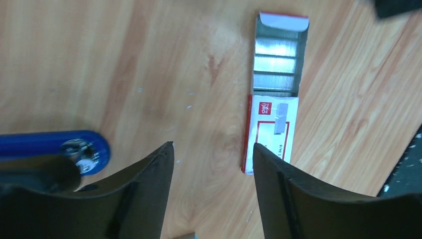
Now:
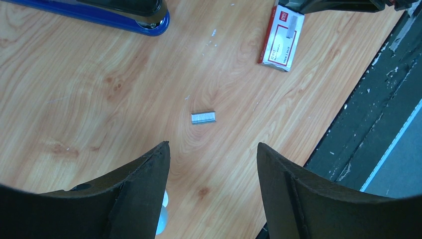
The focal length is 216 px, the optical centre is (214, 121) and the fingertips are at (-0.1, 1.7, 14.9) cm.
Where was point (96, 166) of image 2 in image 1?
out of view
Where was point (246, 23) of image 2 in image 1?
[215, 123]
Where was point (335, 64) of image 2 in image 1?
[362, 139]
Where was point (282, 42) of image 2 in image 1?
[269, 141]
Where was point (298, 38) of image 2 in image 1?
[295, 126]
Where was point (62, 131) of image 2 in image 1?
out of view
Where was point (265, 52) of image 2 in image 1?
[248, 157]
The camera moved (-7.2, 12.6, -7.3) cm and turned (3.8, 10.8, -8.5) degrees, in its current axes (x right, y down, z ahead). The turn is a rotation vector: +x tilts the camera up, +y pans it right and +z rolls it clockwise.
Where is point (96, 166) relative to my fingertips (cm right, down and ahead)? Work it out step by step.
Same point in image 1: out of view, so can't triangulate
Depth ≈ 24.3 cm
Right of the camera ≈ -13.5 cm
Down from the camera ≈ 5.1 cm
Offset = (right, down, depth) - fingertips = (-13.5, 5.1, 24.3) - (-0.1, 1.7, 14.9) = (-13.4, 3.4, 9.4) cm
If I closed now, would that point be between the fingertips? no
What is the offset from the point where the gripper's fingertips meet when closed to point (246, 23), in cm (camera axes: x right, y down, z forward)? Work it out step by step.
Same point in image 1: (215, 123)
Lens distortion: small
With the camera's turn undone = (215, 123) rotated by (-3.8, -10.8, 8.5) degrees = (173, 135)
Shift in y = 135 - 23 = 112 px
Pixels from centre = 135 - 121 = 14 px
Depth = (focal length * move down - pixels from centre * move ahead) / shift = (216 * 12.6 - 14 * (-7.3)) / 112 = (2721.6 - (-102.2)) / 112 = 2823.8 / 112 = 25.2 cm
Right of the camera = (x - centre x) * depth / focal length = (246 - 214) * 25.2 / 216 = 3.7 cm
Down from the camera = (y - centre y) * depth / focal length = (23 - 121) * 25.2 / 216 = -11.4 cm
Offset = (right, down, depth) - fingertips = (3.7, -11.4, 25.2) - (-0.1, 1.7, 14.9) = (3.8, -13.1, 10.3) cm
If I closed now, would that point be between the fingertips? no
